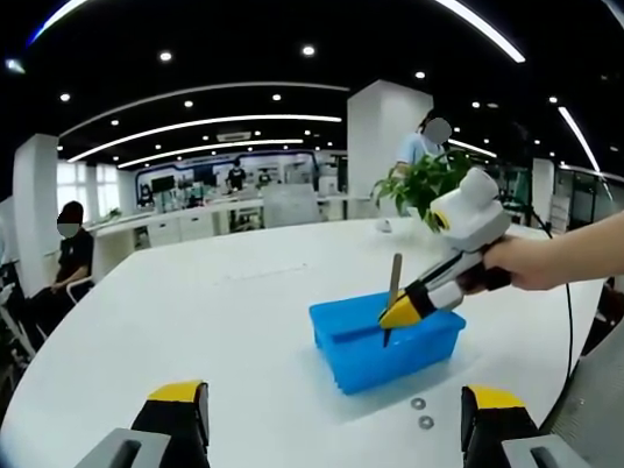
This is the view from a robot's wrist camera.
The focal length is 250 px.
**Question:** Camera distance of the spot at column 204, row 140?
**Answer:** 4856 millimeters

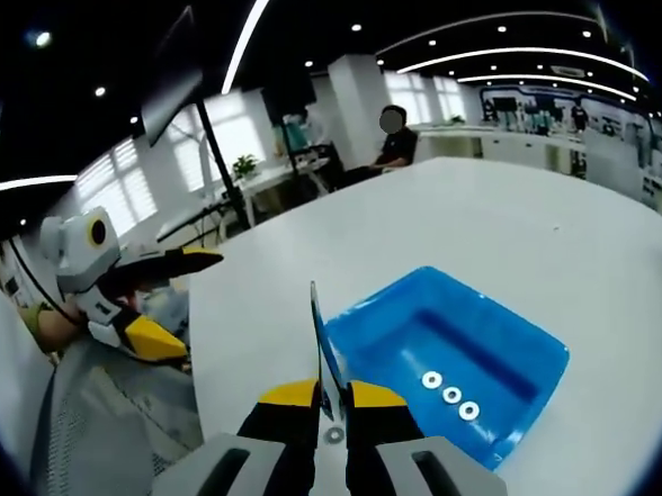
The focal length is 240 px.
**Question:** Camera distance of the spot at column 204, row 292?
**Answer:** 419 millimeters

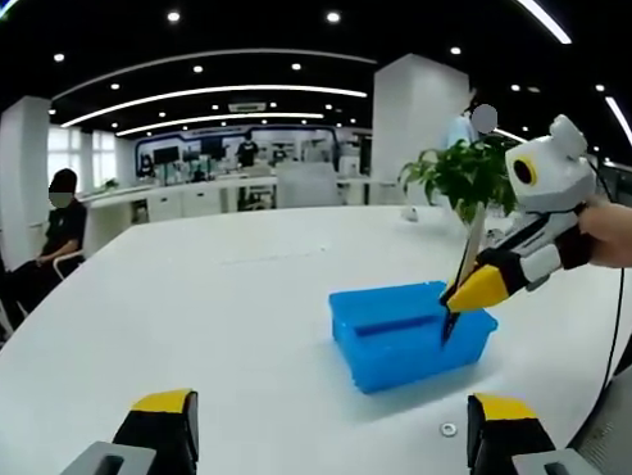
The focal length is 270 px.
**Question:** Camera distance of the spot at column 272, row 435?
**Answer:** 178 millimeters

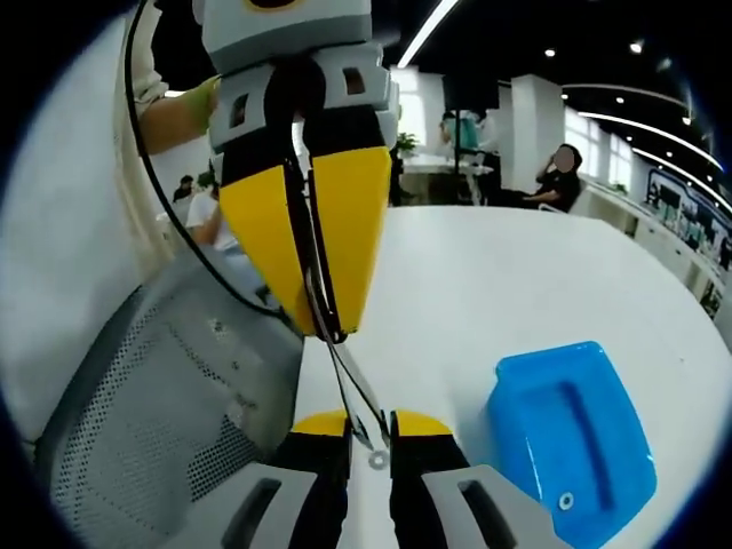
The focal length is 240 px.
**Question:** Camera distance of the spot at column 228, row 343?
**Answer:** 190 millimeters

